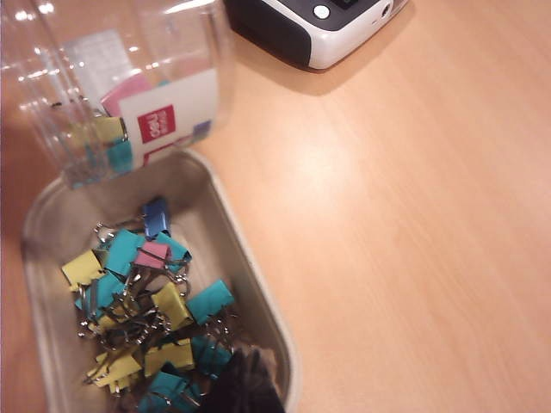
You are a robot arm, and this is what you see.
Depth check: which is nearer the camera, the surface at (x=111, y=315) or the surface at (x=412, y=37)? surface at (x=111, y=315)
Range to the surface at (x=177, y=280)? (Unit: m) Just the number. 0.25
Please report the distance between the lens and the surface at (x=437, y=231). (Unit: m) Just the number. 0.28
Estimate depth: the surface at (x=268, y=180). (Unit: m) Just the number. 0.30
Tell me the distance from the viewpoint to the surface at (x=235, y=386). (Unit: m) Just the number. 0.09
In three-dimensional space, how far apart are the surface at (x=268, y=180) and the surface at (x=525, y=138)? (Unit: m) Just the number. 0.21
